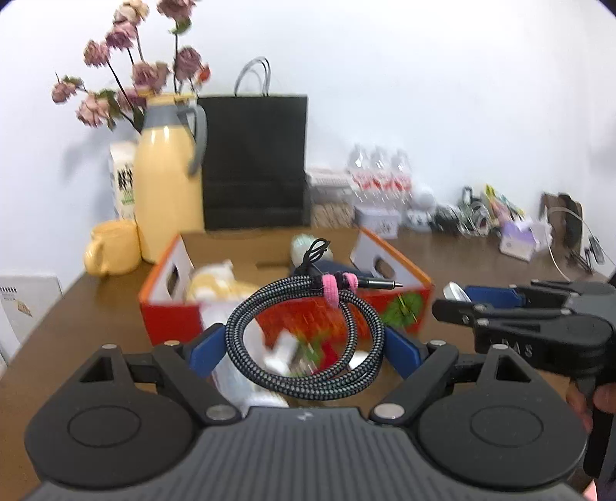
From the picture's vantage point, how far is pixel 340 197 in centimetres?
64.7

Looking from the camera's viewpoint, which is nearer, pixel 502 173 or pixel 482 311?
pixel 482 311

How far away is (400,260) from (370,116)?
1.668 feet

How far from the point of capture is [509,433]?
0.042m

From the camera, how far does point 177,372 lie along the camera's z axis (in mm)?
75

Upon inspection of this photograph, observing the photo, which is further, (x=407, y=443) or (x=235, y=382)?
(x=235, y=382)

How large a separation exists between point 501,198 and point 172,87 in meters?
1.054

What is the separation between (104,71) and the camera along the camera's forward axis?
513mm

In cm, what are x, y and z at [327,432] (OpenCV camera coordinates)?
(0.4, 3.7, 5.3)

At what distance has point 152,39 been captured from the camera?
0.511 metres

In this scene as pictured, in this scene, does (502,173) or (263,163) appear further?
(502,173)

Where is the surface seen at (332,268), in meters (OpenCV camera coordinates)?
(0.035, 0.014, 0.386)

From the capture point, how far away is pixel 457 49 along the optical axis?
649 mm

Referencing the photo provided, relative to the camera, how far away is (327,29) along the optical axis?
1.937ft

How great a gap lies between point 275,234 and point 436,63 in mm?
736

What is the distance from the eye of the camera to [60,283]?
0.707 meters

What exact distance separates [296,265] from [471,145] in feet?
2.467

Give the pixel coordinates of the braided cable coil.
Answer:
[304,339]
